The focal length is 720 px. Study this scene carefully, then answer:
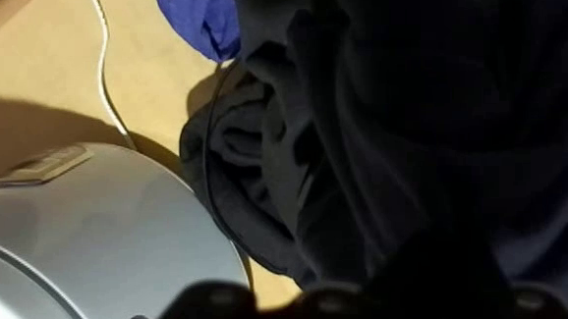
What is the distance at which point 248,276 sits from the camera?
0.620 m

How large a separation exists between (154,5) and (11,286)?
255 mm

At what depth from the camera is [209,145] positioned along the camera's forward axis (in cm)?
51.8

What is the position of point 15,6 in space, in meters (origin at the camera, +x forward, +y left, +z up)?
(0.636, 0.232, 0.132)

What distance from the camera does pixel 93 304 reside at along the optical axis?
0.452 meters

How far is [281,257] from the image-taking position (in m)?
0.480

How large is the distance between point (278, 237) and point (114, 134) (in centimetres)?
22.9

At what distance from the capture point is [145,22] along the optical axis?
1.920 ft

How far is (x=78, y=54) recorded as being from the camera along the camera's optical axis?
0.621 metres

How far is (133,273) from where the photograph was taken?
49.2 cm

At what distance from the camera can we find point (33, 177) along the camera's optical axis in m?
0.541

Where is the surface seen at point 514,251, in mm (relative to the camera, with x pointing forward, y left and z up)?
(167, -54, -22)

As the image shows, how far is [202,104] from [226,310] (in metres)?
0.480

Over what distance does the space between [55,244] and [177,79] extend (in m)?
0.182

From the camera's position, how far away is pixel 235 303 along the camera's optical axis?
0.121m

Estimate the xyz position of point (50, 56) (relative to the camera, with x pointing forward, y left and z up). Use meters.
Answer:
(0.634, 0.202, 0.089)

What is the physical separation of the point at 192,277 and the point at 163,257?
0.029 m
